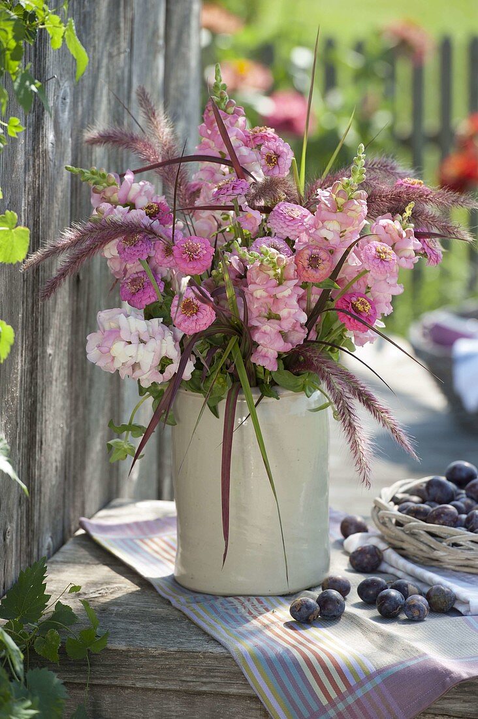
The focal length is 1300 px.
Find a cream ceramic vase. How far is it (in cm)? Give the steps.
Position in the image: (253, 497)
Edges: (247, 593), (257, 390)
Size in the image = sqrt((257 - 247)**2 + (593 - 390)**2) = 203 px
Physical size ~ 25.4 cm
Distance from the camera = focal length * physical size / size in the image = 1300 * 25.4 / 203 = 162.7 cm
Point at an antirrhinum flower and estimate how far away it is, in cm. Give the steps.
Position in the image: (135, 346)
Edges: (93, 332), (192, 367)
Size in the image = sqrt((192 - 93)**2 + (367 - 332)**2) = 105 px
Physical size ~ 12.0 cm
Distance from the camera = focal length * physical size / size in the image = 1300 * 12.0 / 105 = 148.6 cm
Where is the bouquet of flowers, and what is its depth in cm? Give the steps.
Position in the image: (248, 268)
Edges: (36, 253), (467, 239)
Size in the image = sqrt((467 - 36)**2 + (253 - 239)**2) = 431 px
Physical size ~ 51.0 cm
Distance from the camera = focal length * physical size / size in the image = 1300 * 51.0 / 431 = 153.8 cm
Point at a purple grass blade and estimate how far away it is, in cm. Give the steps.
Position in the image: (228, 461)
Edges: (222, 565), (232, 385)
Size in the image = sqrt((232 - 222)**2 + (565 - 385)**2) = 180 px
Physical size ~ 20.8 cm
Distance from the camera = focal length * physical size / size in the image = 1300 * 20.8 / 180 = 150.2 cm
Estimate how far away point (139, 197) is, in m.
1.568
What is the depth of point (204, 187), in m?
1.623
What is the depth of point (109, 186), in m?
1.571
